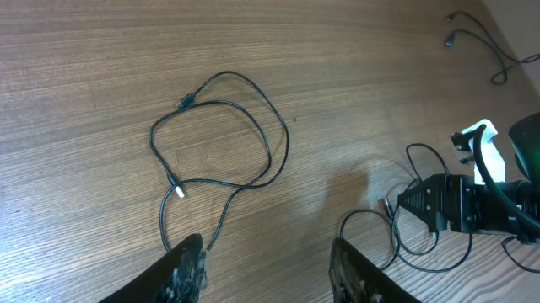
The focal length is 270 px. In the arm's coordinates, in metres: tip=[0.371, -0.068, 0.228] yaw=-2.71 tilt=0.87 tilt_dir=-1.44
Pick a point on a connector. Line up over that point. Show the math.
Connector: at (188, 99)
Spot straight below the gripper: (198, 252)
Error right in the picture ≈ -0.032 m
Error up in the picture ≈ 0.189 m
Picture right, in the arm's axes = (cos(yaw), sin(yaw)) = (cos(-2.71), sin(-2.71)) = (-0.908, -0.418)
Picture up, in the arm's axes = (-sin(yaw), cos(yaw)) = (0.418, -0.908)
Move = error right × picture right + error up × picture up = -0.032 × (-0.908, -0.418) + 0.189 × (0.418, -0.908) = (0.108, -0.158) m
Goal = tip + move = (0.371, -0.068) + (0.108, -0.158) = (0.479, -0.226) m
Length of the move = √(0.108² + (-0.158)²) = 0.191 m
Lined up before the move (within 0.02 m)? 0.191 ≥ 0.02, so no
